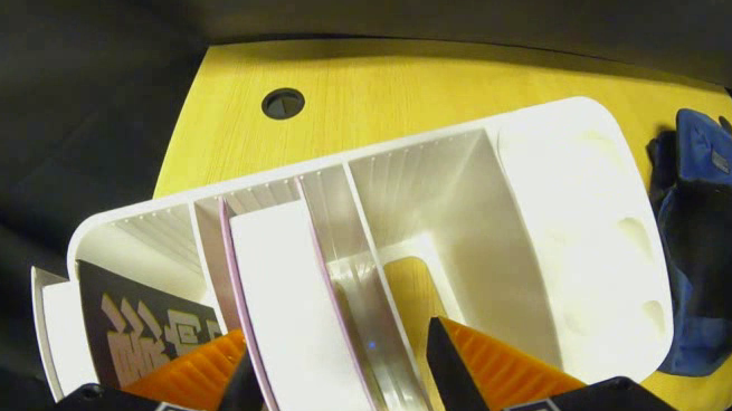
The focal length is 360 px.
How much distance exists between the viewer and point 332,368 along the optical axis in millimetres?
100

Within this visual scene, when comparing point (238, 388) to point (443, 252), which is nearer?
point (238, 388)

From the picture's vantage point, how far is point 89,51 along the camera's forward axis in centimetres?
29.0

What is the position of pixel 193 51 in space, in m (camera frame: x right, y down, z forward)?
(-0.245, -0.244, 0.423)

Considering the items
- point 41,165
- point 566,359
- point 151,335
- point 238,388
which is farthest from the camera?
point 41,165

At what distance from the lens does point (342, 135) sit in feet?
1.378

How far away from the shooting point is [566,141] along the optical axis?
18.8cm

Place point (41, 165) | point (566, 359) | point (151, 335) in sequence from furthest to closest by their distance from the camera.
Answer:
point (41, 165) > point (566, 359) > point (151, 335)

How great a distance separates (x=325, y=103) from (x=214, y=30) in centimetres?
18.7

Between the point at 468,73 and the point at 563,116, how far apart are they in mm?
302

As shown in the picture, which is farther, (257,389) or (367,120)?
(367,120)

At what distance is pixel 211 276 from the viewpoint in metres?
0.156

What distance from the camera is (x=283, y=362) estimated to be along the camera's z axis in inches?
3.97

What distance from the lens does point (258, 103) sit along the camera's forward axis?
0.429 metres

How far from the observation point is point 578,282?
178 mm

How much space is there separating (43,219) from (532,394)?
0.548 meters

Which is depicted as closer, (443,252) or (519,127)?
(519,127)

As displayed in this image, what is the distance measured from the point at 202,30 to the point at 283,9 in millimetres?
122

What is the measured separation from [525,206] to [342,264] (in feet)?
0.635

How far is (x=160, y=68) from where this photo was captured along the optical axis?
39.5cm

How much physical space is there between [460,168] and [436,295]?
170 mm

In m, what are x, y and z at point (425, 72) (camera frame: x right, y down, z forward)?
(0.083, -0.204, 0.452)

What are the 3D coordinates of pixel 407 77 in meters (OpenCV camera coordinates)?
(0.057, -0.193, 0.448)
